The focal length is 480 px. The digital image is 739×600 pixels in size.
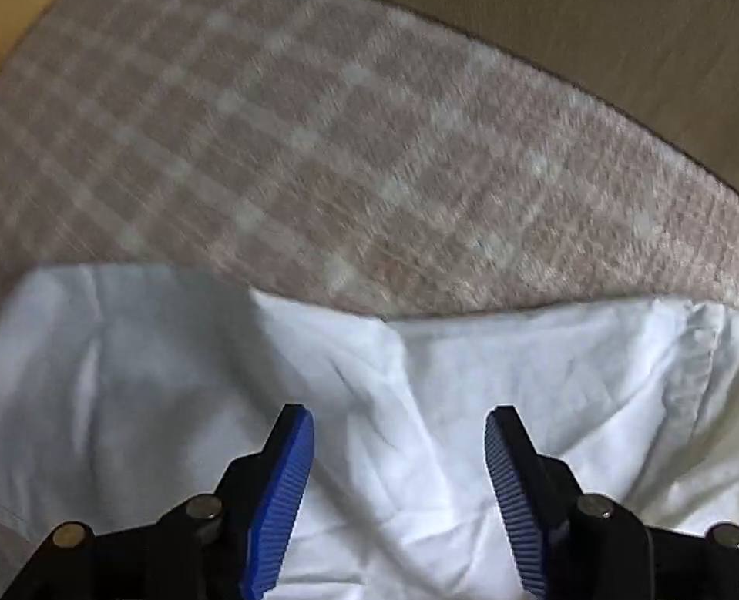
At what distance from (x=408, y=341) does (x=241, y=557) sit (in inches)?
4.96

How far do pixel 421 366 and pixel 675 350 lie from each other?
110 mm

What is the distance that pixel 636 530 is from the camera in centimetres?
6.5

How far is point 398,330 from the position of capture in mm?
187

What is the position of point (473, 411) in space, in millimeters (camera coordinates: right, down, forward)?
(40, 43, 176)

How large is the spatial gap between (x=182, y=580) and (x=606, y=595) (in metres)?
0.063

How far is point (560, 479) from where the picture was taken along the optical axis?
86 mm

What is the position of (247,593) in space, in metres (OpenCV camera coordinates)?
(-0.020, 0.047, 0.065)

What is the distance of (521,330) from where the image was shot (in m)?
0.180

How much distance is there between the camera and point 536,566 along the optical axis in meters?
0.072

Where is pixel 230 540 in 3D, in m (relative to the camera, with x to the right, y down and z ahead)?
(-0.024, 0.041, 0.071)

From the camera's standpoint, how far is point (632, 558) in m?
0.059

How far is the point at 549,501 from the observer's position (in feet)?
0.259

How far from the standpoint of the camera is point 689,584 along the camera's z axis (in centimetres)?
5.8

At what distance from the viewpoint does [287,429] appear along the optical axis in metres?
0.108
